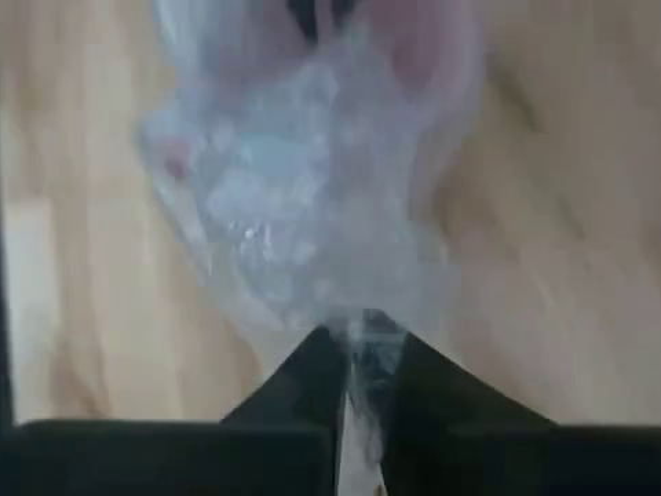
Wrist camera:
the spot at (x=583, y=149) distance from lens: 0.216 m
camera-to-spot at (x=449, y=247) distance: 0.214 m
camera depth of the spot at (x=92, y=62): 0.297 m
